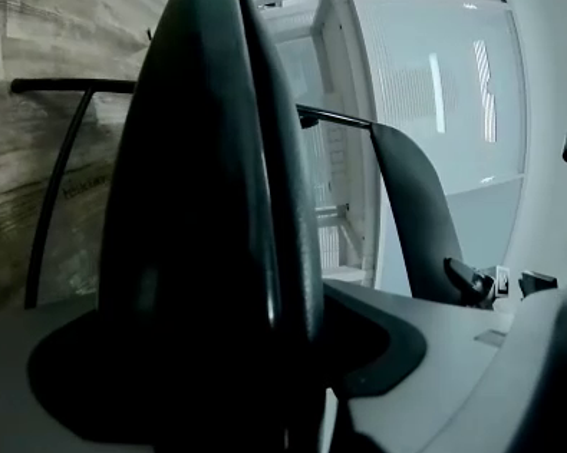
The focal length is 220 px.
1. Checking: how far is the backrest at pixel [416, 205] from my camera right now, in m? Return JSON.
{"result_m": 0.446}
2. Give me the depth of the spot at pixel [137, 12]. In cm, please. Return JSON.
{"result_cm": 40.4}
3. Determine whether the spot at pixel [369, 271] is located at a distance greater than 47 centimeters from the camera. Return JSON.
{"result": true}
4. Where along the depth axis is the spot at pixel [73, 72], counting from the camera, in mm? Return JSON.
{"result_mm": 250}
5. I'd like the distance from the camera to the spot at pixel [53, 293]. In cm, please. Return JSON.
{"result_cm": 26.1}
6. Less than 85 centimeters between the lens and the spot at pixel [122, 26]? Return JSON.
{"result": true}
